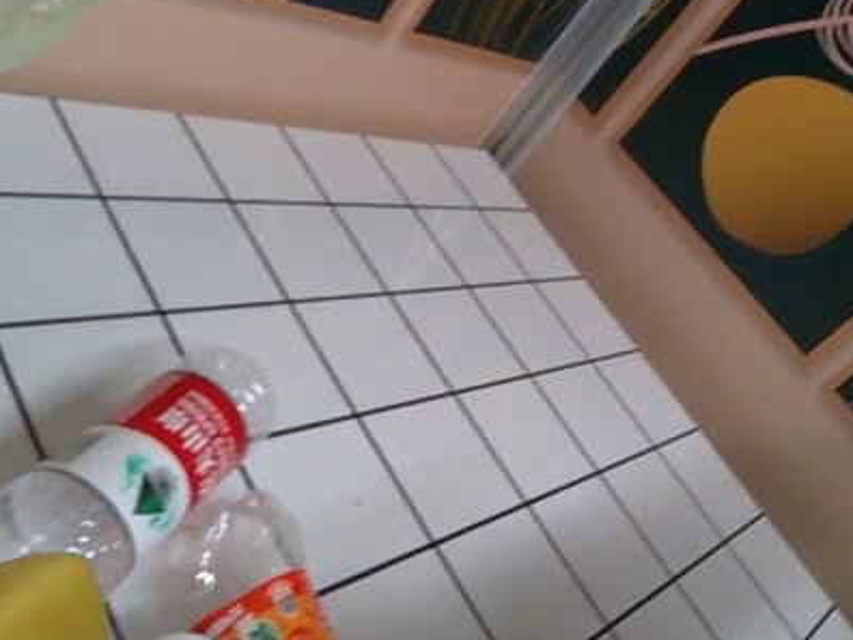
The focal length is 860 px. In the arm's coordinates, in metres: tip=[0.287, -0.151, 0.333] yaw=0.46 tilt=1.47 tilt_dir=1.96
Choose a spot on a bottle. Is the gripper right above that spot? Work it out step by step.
Bottle: pixel (281, 610)
Going straight down, the gripper lands: below the picture
Error right in the picture ≈ 0.057 m
Error up in the picture ≈ 0.175 m
Picture right, in the arm's axes = (cos(yaw), sin(yaw)) = (cos(0.46), sin(0.46)) = (0.896, 0.444)
Picture up, in the arm's axes = (-sin(yaw), cos(yaw)) = (-0.444, 0.896)
Move = error right × picture right + error up × picture up = 0.057 × (0.896, 0.444) + 0.175 × (-0.444, 0.896) = (-0.027, 0.182) m
New position = tip + move = (0.287, -0.151) + (-0.027, 0.182) = (0.260, 0.031) m
Length of the move = √((-0.027)² + 0.182²) = 0.184 m
Lined up (within 0.02 m)? 0.184 ≥ 0.02, so no
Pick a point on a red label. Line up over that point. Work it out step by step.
Red label: pixel (184, 410)
Going straight down, the gripper lands: below the picture
Error right in the picture ≈ -0.019 m
Error up in the picture ≈ 0.248 m
Picture right, in the arm's axes = (cos(yaw), sin(yaw)) = (cos(0.46), sin(0.46)) = (0.896, 0.444)
Picture up, in the arm's axes = (-sin(yaw), cos(yaw)) = (-0.444, 0.896)
Move = error right × picture right + error up × picture up = -0.019 × (0.896, 0.444) + 0.248 × (-0.444, 0.896) = (-0.127, 0.214) m
New position = tip + move = (0.287, -0.151) + (-0.127, 0.214) = (0.160, 0.063) m
Length of the move = √((-0.127)² + 0.214²) = 0.249 m
Lined up to begin with (within 0.02 m)? 0.249 ≥ 0.02, so no
